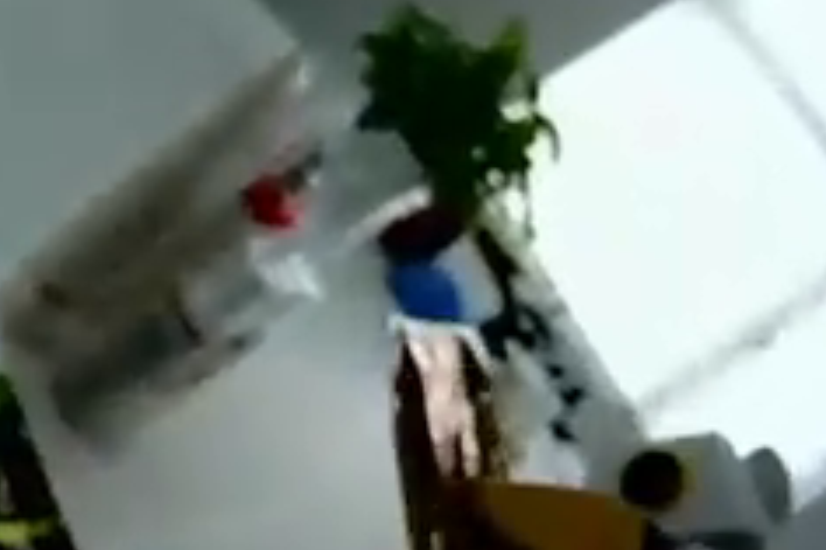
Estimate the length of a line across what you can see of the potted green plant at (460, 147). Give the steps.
Real span ≈ 33.4 cm
Endpoints: (436, 20), (475, 227)
Apparent span = √((475 - 436)² + (227 - 20)²) = 211 px
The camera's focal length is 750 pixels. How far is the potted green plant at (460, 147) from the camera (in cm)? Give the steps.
Distance = focal length × real span / apparent span = 750 × 33.4 / 211 = 118.7 cm
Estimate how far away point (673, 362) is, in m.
2.34
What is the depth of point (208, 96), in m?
0.79
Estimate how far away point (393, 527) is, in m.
0.56
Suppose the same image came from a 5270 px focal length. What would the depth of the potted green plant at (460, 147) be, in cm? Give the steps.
Distance = focal length × real span / apparent span = 5270 × 33.4 / 211 = 834.2 cm
